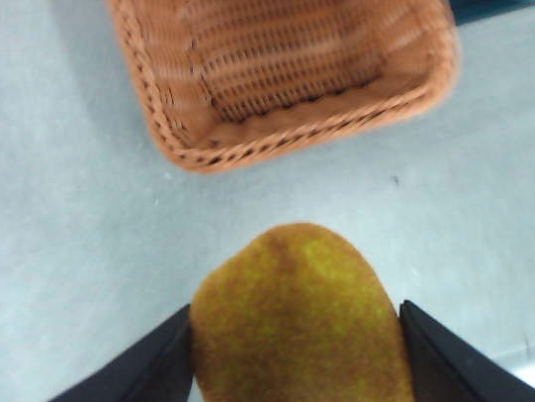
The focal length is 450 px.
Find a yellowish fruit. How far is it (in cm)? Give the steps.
Position in the image: (304, 341)
Opposite edges: (193, 361), (399, 325)
Apparent size = √((399 - 193)² + (361 - 325)²) = 209 px
Physical size ≈ 5.0 cm
Distance from the camera = focal length × physical size / apparent size = 450 × 5.0 / 209 = 10.8 cm
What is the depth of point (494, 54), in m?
0.343
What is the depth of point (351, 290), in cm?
10.8
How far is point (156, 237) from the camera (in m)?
0.342
